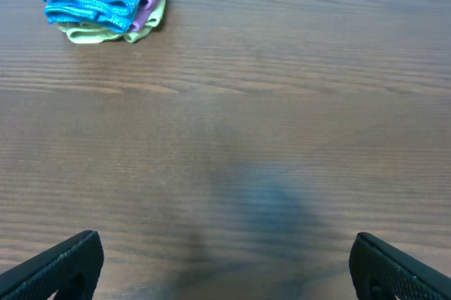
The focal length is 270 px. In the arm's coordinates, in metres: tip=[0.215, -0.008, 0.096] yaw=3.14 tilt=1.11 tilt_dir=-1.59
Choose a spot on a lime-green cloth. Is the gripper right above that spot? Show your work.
Lime-green cloth: pixel (85, 32)
Spot straight below the gripper: (217, 299)
Gap right in the image: about -0.173 m
Gap up in the image: about 0.298 m
Image right, in the arm's axes = (cos(yaw), sin(yaw)) = (cos(3.14), sin(3.14)) = (-1.000, 0.002)
Image up, in the arm's axes = (-sin(yaw), cos(yaw)) = (-0.002, -1.000)
Move = gap right * image right + gap up * image up = -0.173 * (-1.000, 0.002) + 0.298 * (-0.002, -1.000) = (0.172, -0.298) m
New position = tip + move = (0.215, -0.008) + (0.172, -0.298) = (0.387, -0.306) m
Distance to move = sqrt(0.172^2 + (-0.298)^2) = 0.344 m
Lined up (within 0.02 m)? 0.344 >= 0.02, so no
